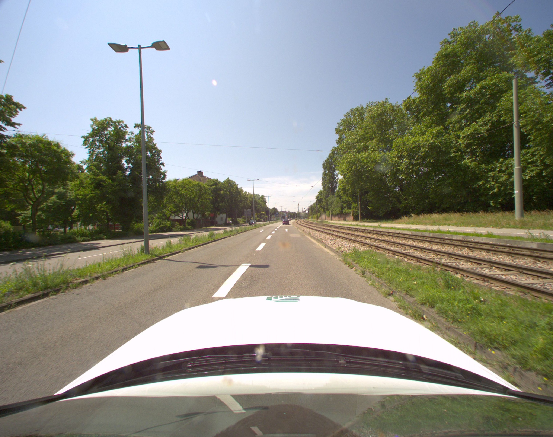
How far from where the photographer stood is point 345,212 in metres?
48.7

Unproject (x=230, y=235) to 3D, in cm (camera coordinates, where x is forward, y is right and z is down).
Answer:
(1907, -456, 167)

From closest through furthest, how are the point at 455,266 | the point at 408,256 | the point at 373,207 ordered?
the point at 455,266 → the point at 408,256 → the point at 373,207

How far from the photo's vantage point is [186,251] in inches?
406

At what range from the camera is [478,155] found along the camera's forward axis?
89.9ft

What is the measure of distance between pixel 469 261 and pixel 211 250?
10.3m

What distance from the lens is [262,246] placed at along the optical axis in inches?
461

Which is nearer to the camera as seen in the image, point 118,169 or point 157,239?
point 157,239

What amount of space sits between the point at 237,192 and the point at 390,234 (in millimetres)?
55409

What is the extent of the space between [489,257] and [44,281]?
464 inches

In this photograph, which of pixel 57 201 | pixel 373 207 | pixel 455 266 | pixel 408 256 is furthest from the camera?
pixel 57 201

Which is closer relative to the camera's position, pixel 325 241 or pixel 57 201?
pixel 325 241

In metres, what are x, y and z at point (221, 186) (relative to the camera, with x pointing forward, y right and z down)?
(52.47, -14.89, -7.79)

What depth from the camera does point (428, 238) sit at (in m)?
12.1

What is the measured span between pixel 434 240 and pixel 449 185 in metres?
19.3

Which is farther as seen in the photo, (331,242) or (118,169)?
(118,169)

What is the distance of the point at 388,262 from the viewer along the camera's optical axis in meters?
5.49

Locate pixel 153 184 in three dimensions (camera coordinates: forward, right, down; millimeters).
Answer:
(24920, -15334, -3944)

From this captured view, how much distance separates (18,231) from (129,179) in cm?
981

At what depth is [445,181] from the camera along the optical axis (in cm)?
2379

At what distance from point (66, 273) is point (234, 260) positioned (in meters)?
4.37

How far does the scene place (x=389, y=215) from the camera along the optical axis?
42.2 m

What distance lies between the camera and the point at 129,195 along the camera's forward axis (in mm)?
23332
